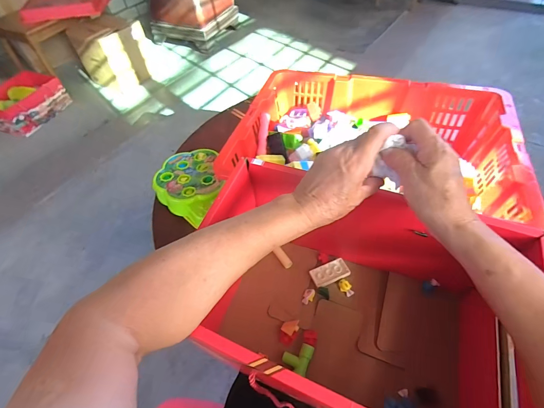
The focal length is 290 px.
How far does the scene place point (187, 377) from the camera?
92.5 centimetres

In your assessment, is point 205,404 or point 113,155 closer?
point 205,404

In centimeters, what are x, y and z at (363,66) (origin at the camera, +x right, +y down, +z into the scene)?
(76.6, -115.4, 244.7)

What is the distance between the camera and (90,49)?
6.797 feet

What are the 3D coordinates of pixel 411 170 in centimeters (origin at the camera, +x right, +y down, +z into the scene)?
(13.5, -3.2, 28.3)

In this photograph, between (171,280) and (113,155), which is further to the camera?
(113,155)

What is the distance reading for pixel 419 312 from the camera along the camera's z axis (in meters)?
0.459

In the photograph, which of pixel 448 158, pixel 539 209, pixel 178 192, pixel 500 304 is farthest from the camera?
pixel 178 192

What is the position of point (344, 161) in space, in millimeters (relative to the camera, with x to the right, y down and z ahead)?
(73, -43, 293)

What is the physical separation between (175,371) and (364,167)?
94.5 centimetres

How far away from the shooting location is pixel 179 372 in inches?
36.54

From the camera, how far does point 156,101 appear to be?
6.871 ft

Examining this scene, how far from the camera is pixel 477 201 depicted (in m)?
0.470

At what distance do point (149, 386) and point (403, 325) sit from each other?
0.831 meters

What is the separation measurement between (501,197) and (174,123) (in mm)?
1866

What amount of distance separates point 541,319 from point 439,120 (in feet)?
1.794

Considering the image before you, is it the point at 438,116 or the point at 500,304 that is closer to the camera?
the point at 500,304

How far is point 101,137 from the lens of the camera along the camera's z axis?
1823mm

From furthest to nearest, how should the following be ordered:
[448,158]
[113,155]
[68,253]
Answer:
[113,155]
[68,253]
[448,158]

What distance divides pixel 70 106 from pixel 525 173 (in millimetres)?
2660

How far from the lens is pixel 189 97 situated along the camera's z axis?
7.047ft

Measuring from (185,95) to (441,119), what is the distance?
1.940 metres

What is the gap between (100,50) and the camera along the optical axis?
201.5 centimetres
